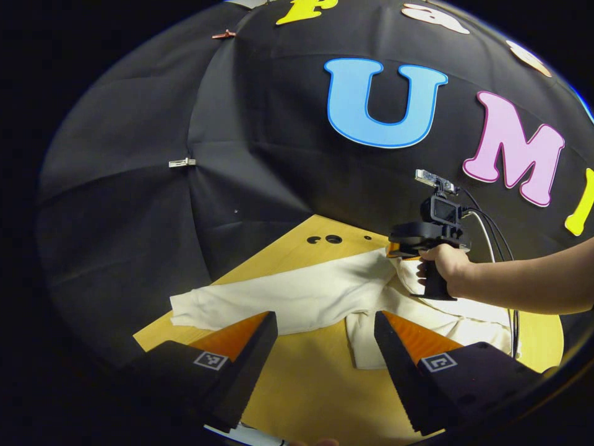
deeper object, the point at (245, 197) vs the point at (294, 297): The point at (245, 197)
estimated 3D distance, the point at (359, 164) to the point at (429, 321): 509 millimetres
camera-to-point at (182, 136) distance: 573 millimetres
the point at (163, 191) depth from viewpoint: 579 millimetres
3D distance between the point at (245, 197) and the point at (182, 136): 377 millimetres
the point at (252, 108) distance from lens: 588 millimetres
the point at (429, 321) compared to the point at (359, 164), nearer: The point at (429, 321)
